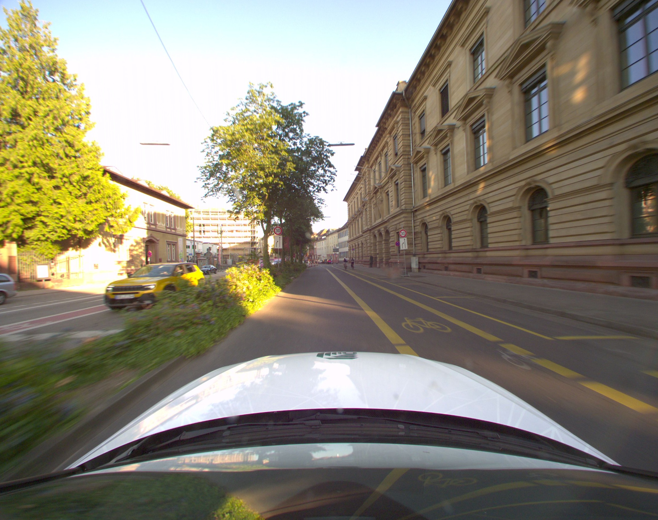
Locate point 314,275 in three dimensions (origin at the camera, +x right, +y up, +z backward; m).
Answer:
(-1.74, -1.49, -22.52)

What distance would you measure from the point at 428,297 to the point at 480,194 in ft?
26.9

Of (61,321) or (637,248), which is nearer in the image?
(61,321)

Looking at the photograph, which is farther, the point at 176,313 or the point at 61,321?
the point at 61,321

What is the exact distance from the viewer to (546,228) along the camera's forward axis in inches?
423

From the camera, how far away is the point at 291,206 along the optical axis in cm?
2036

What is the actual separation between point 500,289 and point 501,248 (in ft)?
10.4

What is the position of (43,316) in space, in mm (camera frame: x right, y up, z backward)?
(-9339, -1837, -7935)

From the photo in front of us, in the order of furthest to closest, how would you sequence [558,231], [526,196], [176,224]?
[176,224], [526,196], [558,231]

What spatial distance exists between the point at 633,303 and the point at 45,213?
29.7 m

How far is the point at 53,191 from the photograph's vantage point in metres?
17.0

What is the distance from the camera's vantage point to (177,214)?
35.9 metres

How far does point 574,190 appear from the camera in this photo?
9.04 meters

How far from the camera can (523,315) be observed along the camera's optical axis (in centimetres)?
642

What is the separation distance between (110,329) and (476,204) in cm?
1632

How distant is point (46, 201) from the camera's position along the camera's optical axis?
1653 centimetres

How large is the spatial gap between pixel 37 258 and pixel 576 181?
31.9 meters

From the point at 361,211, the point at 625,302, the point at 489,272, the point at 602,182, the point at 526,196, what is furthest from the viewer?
the point at 361,211

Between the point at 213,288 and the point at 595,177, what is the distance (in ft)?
41.4

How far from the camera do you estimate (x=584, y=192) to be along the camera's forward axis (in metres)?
8.72

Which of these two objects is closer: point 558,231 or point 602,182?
point 602,182

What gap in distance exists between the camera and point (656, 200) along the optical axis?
7.33 meters

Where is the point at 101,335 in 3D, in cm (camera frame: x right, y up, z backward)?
(-321, -104, -340)
